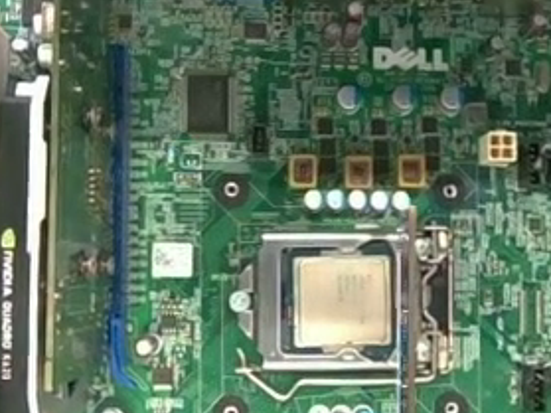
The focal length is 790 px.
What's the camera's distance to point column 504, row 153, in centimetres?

26.4 centimetres, roughly.

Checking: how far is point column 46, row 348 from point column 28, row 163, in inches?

Around 1.8 inches, point to point.

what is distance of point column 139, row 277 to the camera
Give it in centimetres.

26.8 centimetres.

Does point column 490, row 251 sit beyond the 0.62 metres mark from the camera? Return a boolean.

False

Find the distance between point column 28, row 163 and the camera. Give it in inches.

Its depth is about 7.8 inches.

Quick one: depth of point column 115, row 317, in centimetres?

25.5 centimetres, roughly.

